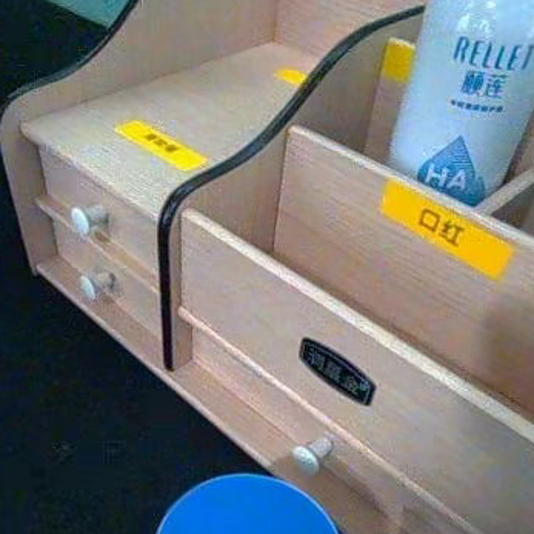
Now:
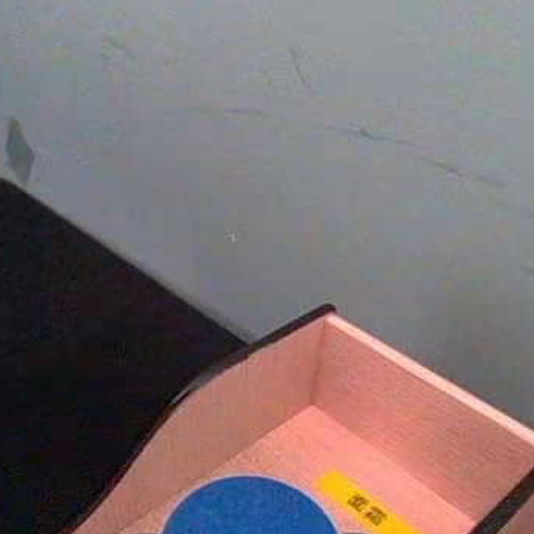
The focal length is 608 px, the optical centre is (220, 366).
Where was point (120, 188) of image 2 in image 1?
out of view
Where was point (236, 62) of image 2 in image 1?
out of view
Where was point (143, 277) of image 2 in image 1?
hidden
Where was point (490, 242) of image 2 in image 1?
out of view
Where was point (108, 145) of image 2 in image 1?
out of view
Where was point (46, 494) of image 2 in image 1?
hidden
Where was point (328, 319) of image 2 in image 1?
out of view
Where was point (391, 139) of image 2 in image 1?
out of view
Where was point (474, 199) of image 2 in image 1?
out of view
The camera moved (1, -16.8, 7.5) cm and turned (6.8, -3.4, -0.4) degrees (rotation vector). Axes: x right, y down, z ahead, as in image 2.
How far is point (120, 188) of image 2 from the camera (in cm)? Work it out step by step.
Match in image 1: out of view, so can't triangulate
Estimated depth ≈ 52.8 cm
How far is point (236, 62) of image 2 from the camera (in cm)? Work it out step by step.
Match in image 1: out of view, so can't triangulate
Estimated depth ≈ 36.4 cm
